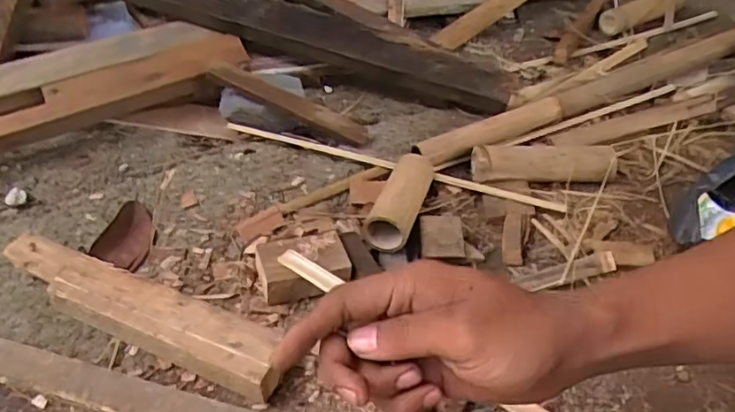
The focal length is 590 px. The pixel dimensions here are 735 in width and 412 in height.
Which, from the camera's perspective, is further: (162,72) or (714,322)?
(162,72)

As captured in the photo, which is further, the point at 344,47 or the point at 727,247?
the point at 344,47

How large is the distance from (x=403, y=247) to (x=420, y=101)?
1.000ft

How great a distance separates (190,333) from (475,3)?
83.3 centimetres

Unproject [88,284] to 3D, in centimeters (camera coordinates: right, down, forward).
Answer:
(-29.5, 8.3, 62.4)

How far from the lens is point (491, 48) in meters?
1.078

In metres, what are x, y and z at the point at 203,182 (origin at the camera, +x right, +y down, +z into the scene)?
(-0.222, -0.032, 0.798)

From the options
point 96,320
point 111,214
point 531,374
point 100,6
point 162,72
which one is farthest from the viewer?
point 100,6

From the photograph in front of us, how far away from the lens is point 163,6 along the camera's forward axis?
87.4 cm

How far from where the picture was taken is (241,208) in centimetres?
76.8

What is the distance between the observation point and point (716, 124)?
0.943m

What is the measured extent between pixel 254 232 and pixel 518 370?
492mm

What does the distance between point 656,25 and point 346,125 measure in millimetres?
736

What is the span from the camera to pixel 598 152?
0.819m

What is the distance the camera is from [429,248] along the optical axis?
2.325 feet

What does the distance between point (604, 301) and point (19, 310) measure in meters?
0.620

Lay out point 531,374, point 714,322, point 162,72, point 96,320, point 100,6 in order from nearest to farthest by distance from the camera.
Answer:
point 531,374, point 714,322, point 96,320, point 162,72, point 100,6

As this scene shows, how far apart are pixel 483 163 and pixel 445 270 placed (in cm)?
49.9

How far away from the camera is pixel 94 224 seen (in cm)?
74.8

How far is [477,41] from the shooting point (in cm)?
108.9

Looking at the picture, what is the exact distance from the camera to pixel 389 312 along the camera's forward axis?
0.304 meters

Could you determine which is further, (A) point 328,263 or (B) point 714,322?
(A) point 328,263

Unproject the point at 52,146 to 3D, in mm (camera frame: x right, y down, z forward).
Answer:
(-453, -86, 852)
